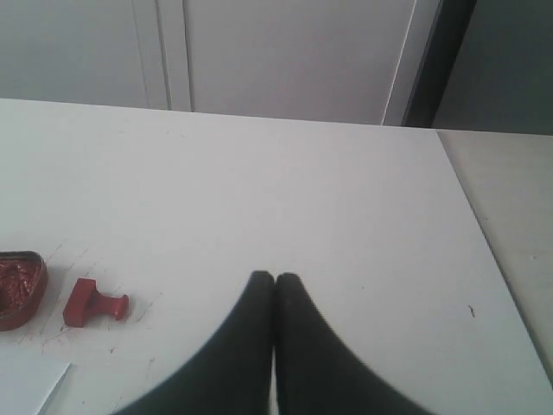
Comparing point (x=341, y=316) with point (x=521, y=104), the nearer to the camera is point (x=341, y=316).
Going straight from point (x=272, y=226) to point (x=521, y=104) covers 59.0 centimeters.
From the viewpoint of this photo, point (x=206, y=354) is 7.4 centimeters away.
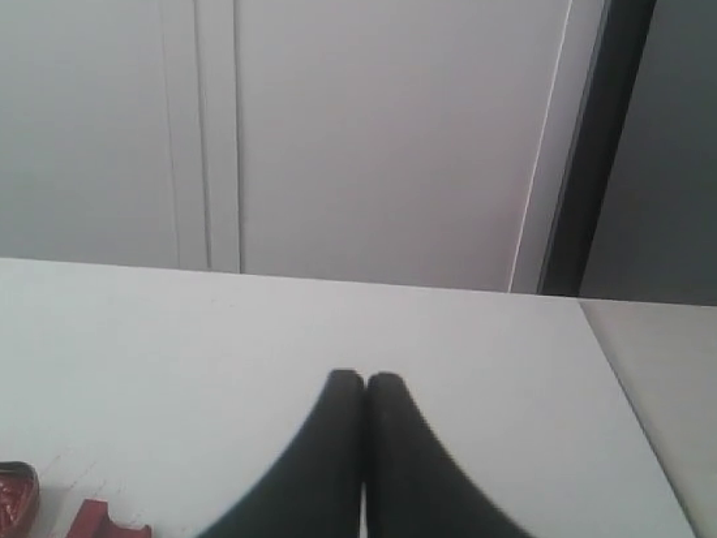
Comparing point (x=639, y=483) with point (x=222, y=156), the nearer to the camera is point (x=639, y=483).
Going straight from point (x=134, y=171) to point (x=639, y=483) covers 70.1 centimeters.
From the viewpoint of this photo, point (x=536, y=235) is 89.2 centimeters away.
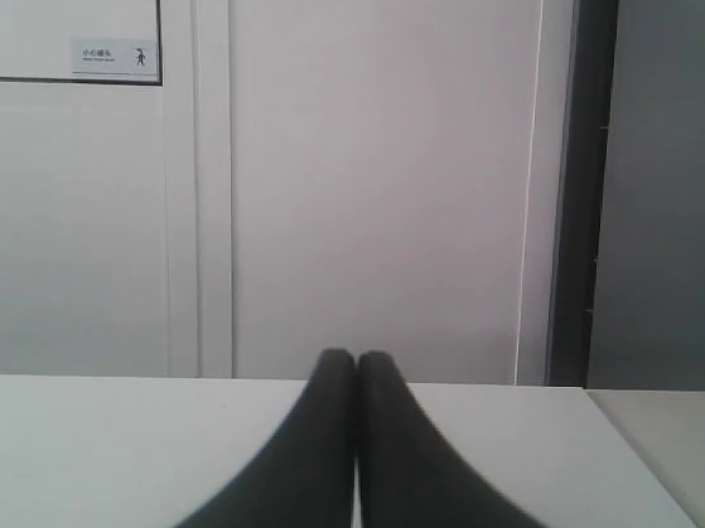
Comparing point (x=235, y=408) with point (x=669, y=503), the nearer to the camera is point (x=669, y=503).
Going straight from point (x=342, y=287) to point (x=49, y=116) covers 45.0 centimeters.
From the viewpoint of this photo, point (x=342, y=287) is 86.1 centimeters away.
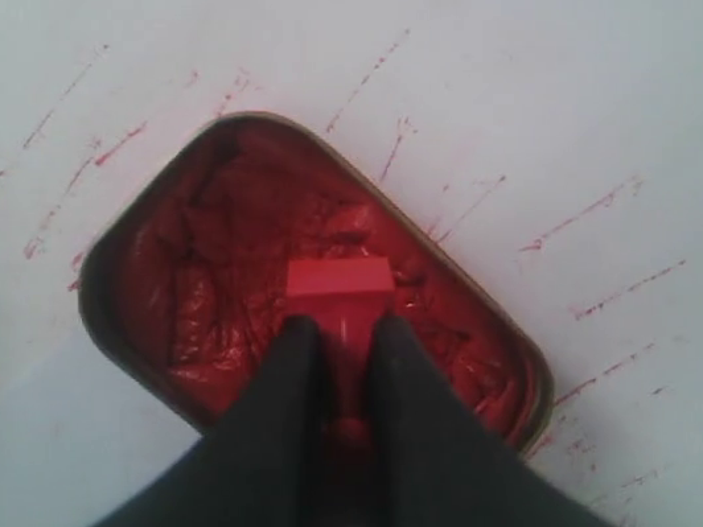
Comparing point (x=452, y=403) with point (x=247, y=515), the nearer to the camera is point (x=247, y=515).
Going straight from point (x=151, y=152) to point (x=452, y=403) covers 13.5 centimeters.
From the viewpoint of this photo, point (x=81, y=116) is 19.0 centimeters away.
